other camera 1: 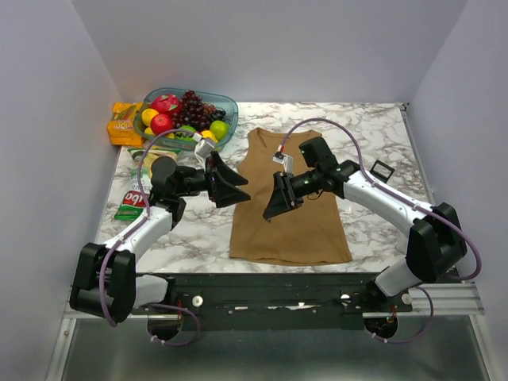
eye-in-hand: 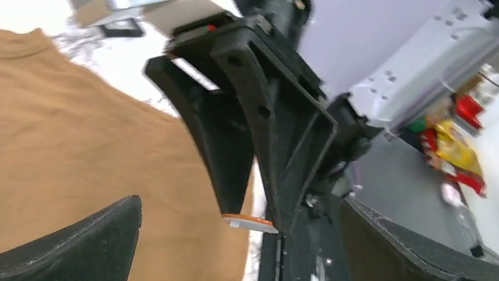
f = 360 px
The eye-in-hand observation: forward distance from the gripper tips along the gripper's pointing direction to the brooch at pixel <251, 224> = 1.4 inches
